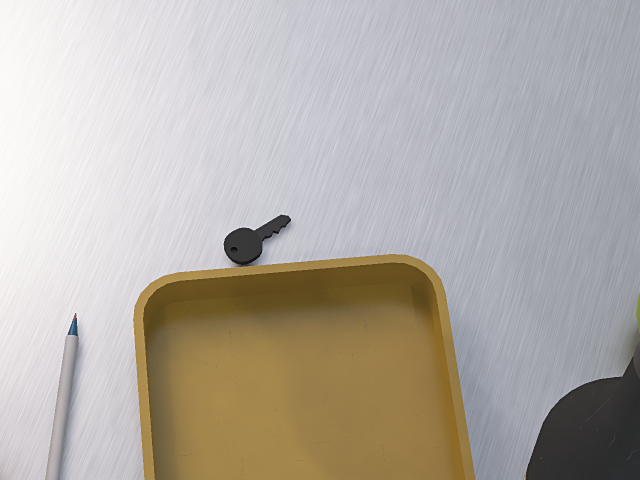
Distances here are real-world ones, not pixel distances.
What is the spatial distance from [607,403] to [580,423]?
0.019 meters

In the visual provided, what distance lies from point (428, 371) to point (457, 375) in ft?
0.100

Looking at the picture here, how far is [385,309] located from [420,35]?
0.600 ft

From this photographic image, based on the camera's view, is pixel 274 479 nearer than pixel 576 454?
No

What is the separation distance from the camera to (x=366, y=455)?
95.6 centimetres

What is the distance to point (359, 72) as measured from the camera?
1072mm

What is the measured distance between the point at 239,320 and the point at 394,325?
0.273 feet

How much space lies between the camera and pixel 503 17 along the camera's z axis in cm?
109.4

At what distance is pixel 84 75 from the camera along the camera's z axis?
1066 mm

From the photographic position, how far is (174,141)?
1.047 metres

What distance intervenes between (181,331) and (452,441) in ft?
0.511

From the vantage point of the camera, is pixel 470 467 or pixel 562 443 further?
pixel 470 467

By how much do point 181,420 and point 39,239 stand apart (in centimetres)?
13.5

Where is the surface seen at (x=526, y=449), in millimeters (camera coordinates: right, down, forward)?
(108, 109, 963)

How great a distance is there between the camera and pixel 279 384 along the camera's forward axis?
3.195ft

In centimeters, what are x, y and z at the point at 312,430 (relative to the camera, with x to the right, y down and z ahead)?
(-0.4, 9.9, 96.2)

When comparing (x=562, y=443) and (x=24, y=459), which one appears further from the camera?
(x=24, y=459)

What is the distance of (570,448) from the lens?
29.08 inches

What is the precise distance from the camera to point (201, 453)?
95.4cm

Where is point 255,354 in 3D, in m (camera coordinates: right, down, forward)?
(-0.034, 0.061, 0.982)

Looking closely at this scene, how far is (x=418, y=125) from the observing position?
1.056 metres
